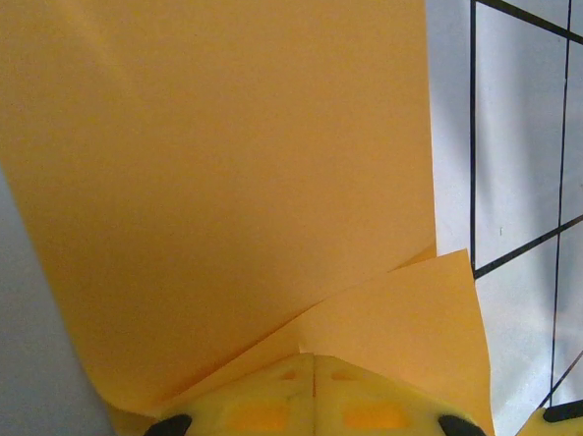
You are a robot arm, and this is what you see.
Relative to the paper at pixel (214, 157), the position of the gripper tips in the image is lower.
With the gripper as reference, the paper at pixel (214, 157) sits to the left.
